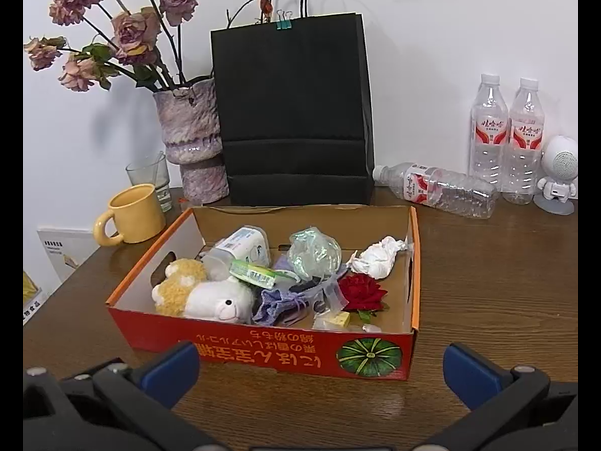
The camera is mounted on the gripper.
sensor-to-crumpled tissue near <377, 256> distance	18.0 inches.
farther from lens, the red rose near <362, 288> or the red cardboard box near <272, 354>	The red rose.
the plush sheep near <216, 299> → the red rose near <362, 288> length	6.4 inches.
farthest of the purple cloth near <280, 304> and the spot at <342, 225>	The spot at <342, 225>.
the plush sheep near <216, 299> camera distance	15.8 inches.
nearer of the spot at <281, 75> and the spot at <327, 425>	The spot at <327, 425>.
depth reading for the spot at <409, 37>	22.4 inches.
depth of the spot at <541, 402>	2.7 inches.
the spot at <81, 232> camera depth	43.1 inches.
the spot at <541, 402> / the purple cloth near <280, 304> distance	13.1 inches.
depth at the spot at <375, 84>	24.9 inches.
